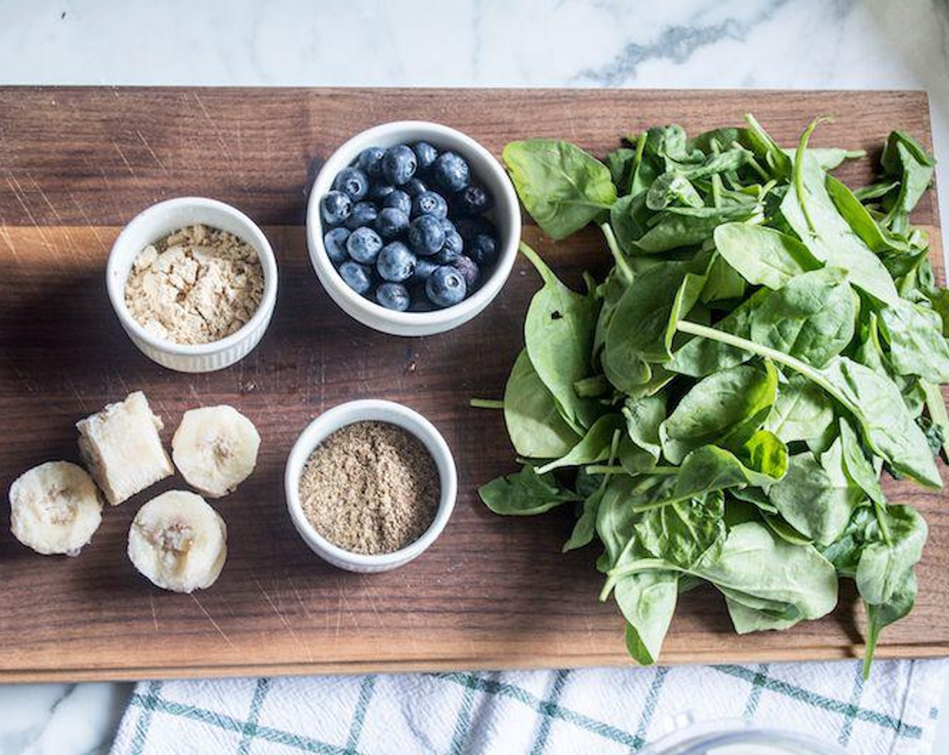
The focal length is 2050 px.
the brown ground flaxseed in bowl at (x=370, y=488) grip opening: 5 cm
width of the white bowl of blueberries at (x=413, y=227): 8 cm
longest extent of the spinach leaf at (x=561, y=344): 7 cm
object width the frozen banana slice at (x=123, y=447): 3 cm
